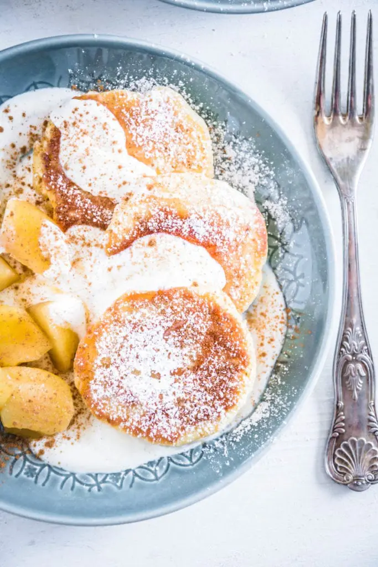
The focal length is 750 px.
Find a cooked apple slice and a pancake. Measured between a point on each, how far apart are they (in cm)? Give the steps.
Cooked apple slice: pixel (56, 336), depth ≈ 30.0 cm
Pancake: pixel (167, 364), depth ≈ 29.9 cm
Offset across the image ≈ 4.6 cm
Depth offset = 30.0 - 29.9 = 0.1 cm
Straight-line distance = √(offset across the image² + depth offset²) = √(4.6² + 0.1²) = 4.6 cm
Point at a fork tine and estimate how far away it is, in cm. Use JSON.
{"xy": [369, 71], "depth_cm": 32.6}
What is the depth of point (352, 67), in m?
0.325
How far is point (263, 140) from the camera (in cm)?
31.5
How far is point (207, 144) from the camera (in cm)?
31.2
